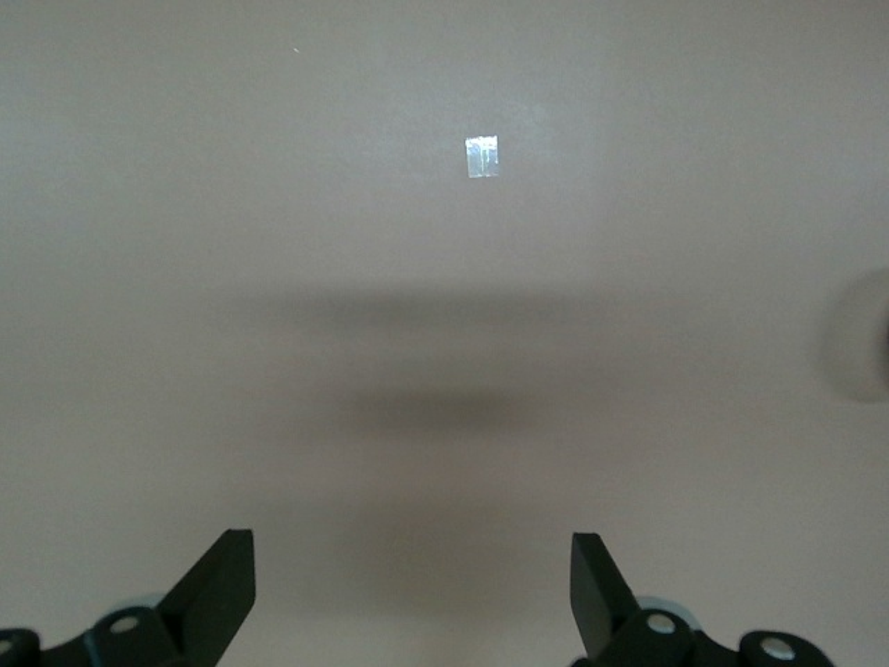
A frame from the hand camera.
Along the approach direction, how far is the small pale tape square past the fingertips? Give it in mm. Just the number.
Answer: 271
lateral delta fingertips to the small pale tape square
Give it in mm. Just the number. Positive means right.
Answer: 34
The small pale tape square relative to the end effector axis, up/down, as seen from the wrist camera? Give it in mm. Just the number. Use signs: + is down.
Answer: -181
